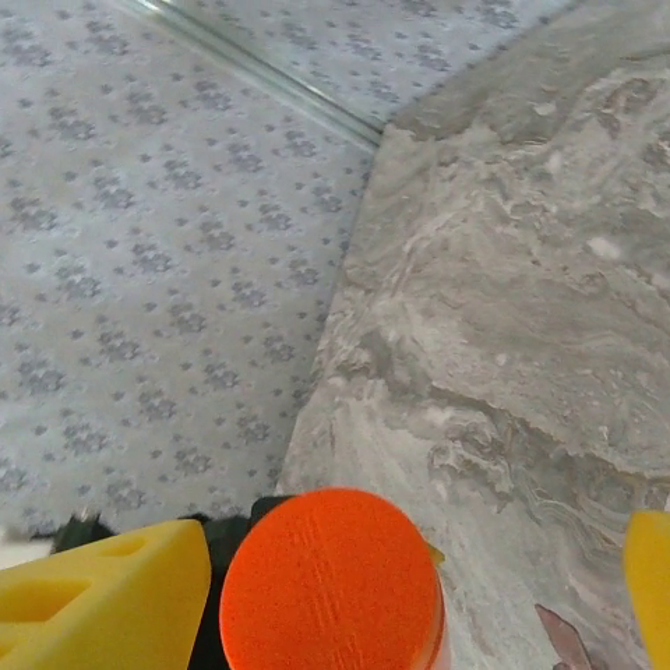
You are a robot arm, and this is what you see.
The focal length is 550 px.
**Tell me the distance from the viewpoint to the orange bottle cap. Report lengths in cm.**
12.1

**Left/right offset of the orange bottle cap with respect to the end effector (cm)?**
left 1.8

